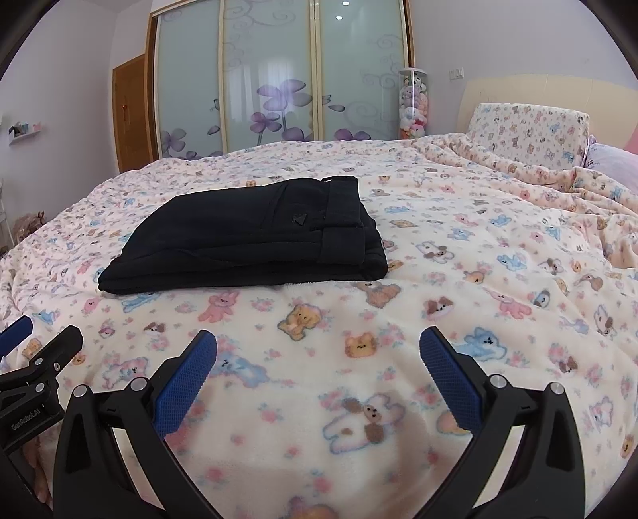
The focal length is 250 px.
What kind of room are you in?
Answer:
You are in a bedroom.
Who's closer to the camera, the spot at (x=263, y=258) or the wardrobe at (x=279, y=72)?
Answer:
The spot at (x=263, y=258)
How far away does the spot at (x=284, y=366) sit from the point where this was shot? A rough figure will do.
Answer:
15 centimeters
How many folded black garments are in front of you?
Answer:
There is one folded black garment.
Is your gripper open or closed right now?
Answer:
My gripper is open.
